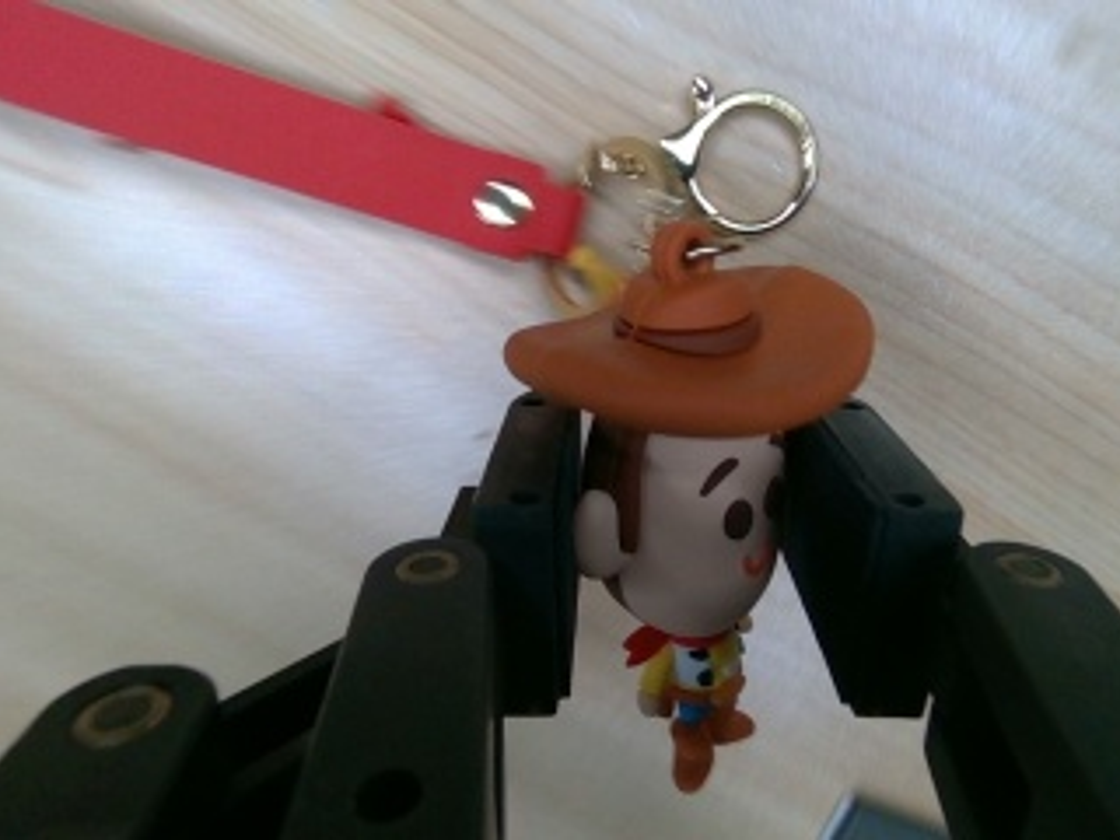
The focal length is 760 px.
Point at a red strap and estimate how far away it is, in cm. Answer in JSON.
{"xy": [64, 64], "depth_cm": 11.9}
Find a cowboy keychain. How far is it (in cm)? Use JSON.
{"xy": [691, 425], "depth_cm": 8.2}
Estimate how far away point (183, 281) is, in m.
0.139
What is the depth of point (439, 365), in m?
0.142
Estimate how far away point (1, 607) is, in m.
0.155
